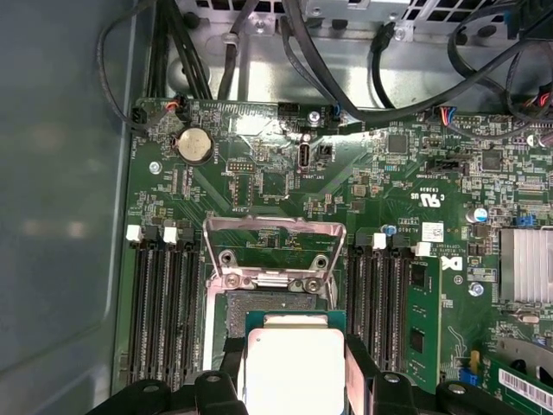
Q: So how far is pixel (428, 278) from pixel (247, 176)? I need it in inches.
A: 4.5in
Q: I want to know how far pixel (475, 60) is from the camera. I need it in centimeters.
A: 22.9cm
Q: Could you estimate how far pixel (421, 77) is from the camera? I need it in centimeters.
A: 22.6cm
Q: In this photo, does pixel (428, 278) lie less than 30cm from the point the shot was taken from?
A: Yes
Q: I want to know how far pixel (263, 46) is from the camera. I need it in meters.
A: 0.228m
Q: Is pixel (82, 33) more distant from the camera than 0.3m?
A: No
